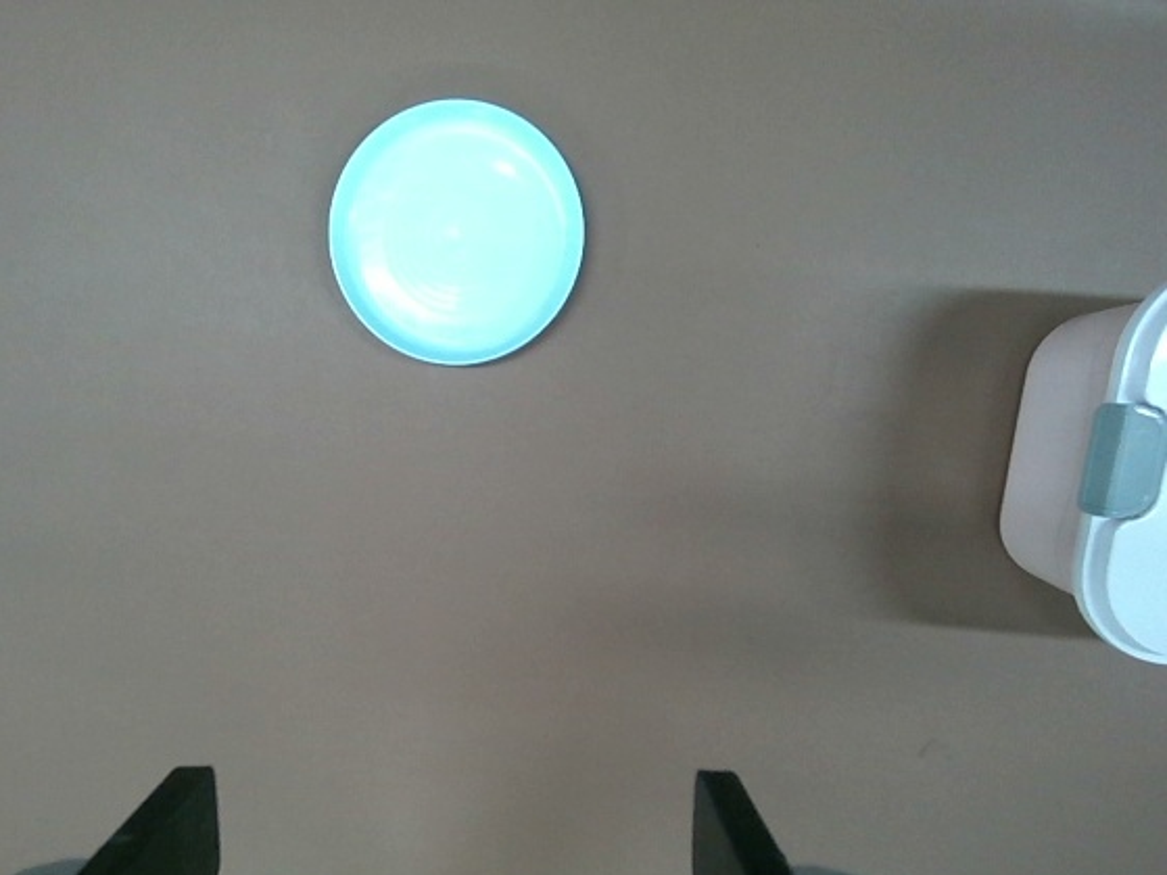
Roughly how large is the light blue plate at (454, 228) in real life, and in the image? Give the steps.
Physical size ≈ 18.6 cm
Opposite edges: (457, 101), (457, 364)
Apparent size = 364 - 101 = 263 px
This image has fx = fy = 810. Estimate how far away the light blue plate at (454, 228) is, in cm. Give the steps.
Depth = focal length · physical size / apparent size = 810 · 18.6 / 263 = 57.3 cm
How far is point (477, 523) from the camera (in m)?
0.638
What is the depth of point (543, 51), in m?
0.579
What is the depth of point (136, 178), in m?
0.604
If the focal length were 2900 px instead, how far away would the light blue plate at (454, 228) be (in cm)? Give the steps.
Depth = focal length · physical size / apparent size = 2900 · 18.6 / 263 = 205.1 cm
